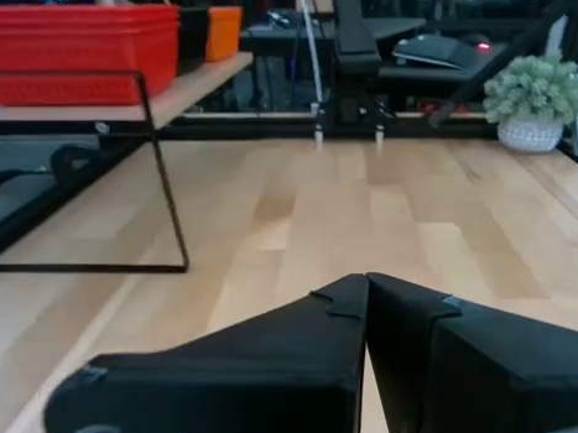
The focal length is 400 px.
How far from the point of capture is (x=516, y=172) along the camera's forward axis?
0.56m

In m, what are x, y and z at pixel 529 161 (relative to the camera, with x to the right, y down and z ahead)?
(0.376, -0.087, 0.593)

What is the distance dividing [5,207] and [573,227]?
2.096 feet

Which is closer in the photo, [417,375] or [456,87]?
[417,375]

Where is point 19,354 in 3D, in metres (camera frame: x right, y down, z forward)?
(-0.198, 0.102, 0.313)

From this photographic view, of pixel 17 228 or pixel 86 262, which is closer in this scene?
pixel 86 262

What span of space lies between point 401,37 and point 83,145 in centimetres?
80.7

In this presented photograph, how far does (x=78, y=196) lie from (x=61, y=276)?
0.19 m

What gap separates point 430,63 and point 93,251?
2.923 ft

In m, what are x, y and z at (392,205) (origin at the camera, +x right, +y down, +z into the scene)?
(0.129, -0.013, 0.485)

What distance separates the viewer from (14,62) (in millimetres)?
333

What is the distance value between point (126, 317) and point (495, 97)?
1.964 ft

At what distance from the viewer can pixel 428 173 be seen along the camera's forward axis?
0.57m

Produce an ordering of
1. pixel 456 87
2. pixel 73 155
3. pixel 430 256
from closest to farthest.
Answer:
pixel 430 256
pixel 73 155
pixel 456 87

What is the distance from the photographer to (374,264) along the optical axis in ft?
1.25

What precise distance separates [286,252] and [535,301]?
0.759ft

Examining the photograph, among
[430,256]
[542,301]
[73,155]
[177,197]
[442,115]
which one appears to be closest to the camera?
[542,301]

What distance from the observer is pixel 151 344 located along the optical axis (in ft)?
1.02

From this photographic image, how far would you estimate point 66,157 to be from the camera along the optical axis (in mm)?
632

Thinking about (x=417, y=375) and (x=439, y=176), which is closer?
(x=417, y=375)

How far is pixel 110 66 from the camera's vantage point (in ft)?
1.07

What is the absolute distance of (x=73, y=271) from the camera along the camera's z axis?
0.40 m

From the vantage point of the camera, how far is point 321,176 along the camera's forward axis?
0.58m
